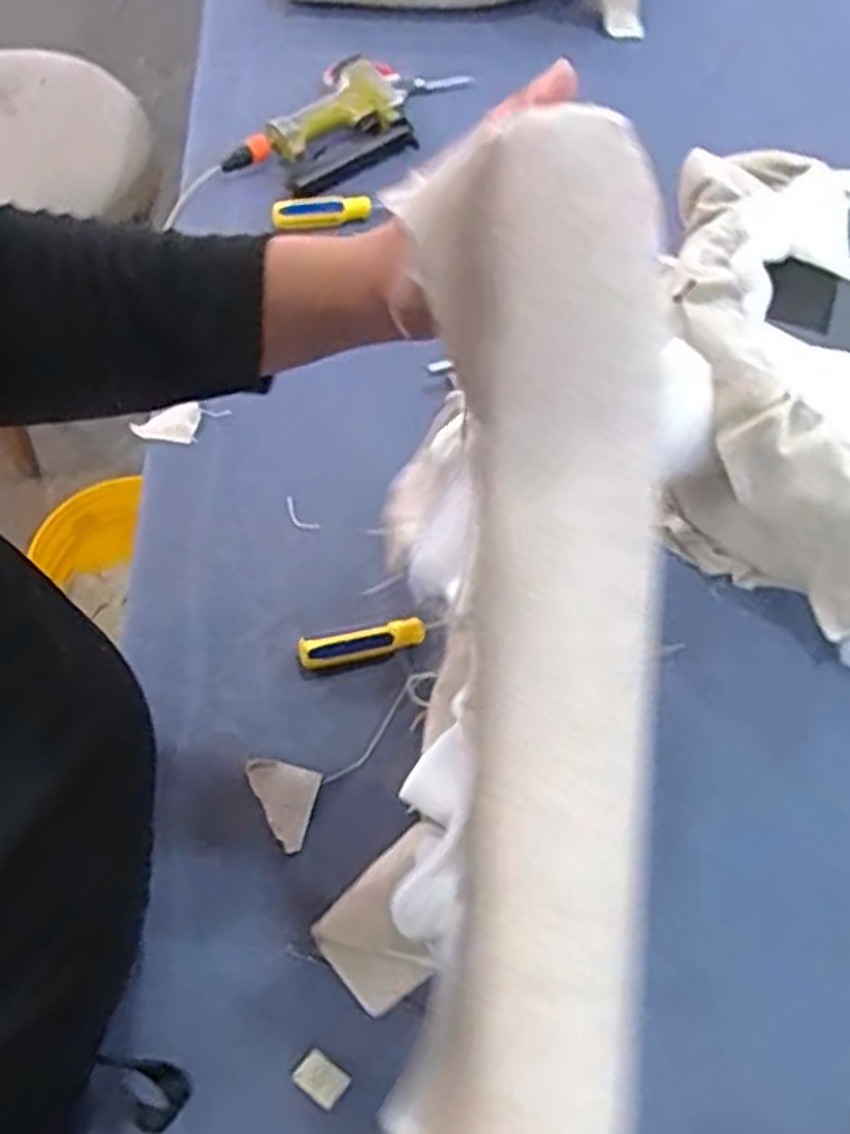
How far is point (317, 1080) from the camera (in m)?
0.668
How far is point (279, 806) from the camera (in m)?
0.758
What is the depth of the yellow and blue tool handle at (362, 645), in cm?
81.8
